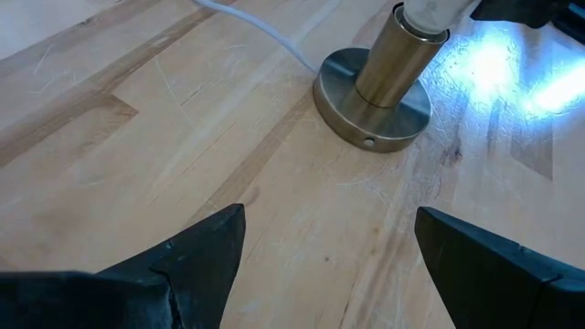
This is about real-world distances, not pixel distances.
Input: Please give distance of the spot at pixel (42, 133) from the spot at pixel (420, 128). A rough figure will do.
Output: Between the spot at pixel (42, 133) and the spot at pixel (420, 128), the distance is 25 centimetres.
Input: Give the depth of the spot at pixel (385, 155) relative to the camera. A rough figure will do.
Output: The camera sees the spot at pixel (385, 155) at a depth of 23 centimetres.
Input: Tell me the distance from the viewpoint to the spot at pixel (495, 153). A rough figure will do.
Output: The camera is separated from the spot at pixel (495, 153) by 26 centimetres.
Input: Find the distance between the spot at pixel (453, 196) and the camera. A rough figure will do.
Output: The depth of the spot at pixel (453, 196) is 23 centimetres.
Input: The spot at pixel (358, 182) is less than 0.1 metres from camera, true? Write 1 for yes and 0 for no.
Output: 0
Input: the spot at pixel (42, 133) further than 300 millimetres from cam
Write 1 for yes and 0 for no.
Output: 0
